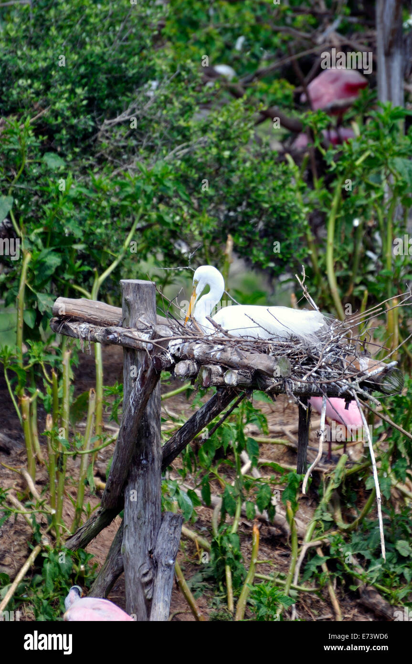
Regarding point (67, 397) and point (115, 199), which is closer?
point (67, 397)

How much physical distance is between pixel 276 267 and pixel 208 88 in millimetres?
1888

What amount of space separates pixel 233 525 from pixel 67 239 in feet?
7.50

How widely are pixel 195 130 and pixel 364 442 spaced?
3.96 m

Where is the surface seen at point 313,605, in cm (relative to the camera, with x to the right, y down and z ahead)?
(70, 177, 812)

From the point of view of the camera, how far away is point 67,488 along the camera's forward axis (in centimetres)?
870

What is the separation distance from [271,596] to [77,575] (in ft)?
4.19

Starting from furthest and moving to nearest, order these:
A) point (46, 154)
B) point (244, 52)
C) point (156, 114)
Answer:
1. point (244, 52)
2. point (156, 114)
3. point (46, 154)

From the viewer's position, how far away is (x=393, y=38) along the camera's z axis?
14281mm

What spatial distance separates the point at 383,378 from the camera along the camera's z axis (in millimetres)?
5125

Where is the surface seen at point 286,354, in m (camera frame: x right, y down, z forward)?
(0.34, 0.09, 5.25)

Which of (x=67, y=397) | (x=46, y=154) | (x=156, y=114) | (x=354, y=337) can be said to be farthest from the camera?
(x=156, y=114)

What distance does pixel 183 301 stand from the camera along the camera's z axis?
302 inches

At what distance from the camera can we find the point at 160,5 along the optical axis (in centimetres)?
1209

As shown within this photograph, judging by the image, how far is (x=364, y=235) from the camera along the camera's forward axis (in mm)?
13984

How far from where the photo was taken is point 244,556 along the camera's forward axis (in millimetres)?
8797

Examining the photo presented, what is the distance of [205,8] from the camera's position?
47.8 ft

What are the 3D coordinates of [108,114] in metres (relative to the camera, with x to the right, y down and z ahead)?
(-0.87, -1.92, 11.12)

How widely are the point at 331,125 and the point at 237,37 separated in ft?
5.10

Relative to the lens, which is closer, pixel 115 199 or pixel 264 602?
pixel 264 602

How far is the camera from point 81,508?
737cm

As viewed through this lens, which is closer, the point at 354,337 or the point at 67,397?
the point at 354,337
